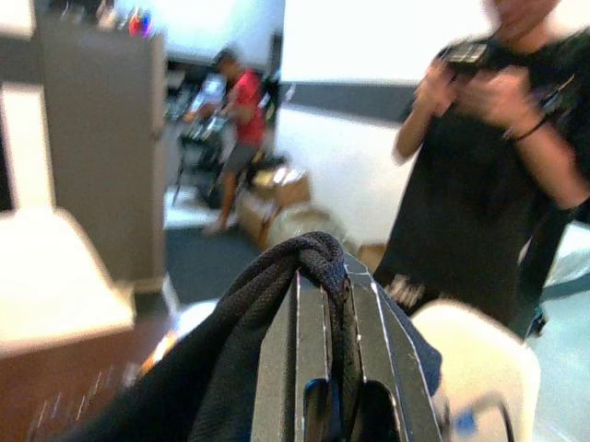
Query: Which is at less depth: the surface at column 533, row 397 or the navy fabric @ column 276, row 276?
Result: the navy fabric @ column 276, row 276
Query: From the camera, how far is the surface at column 415, row 206? A rough figure will do.
Result: 99 centimeters
Query: the camera and the surface at column 364, row 269 more than 14 centimeters apart?
Result: no
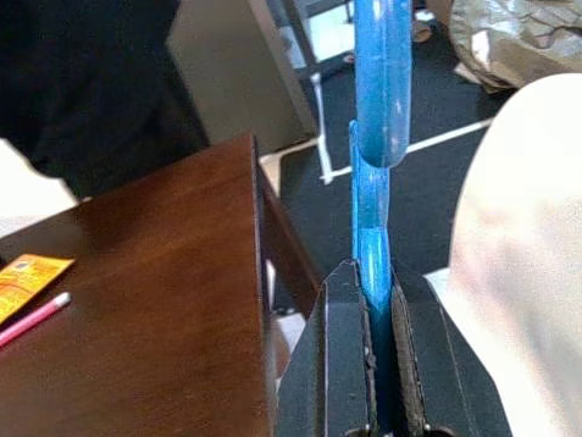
Query: Which is at less depth: the surface at column 301, row 286 or the blue bar @ column 382, row 67?
Result: the blue bar @ column 382, row 67
Query: From the camera, how far is the surface at column 349, row 311? A rough figure will do.
Result: 8 centimeters
Query: the camera and the surface at column 388, row 5 more than 3.4 centimeters apart?
Result: yes
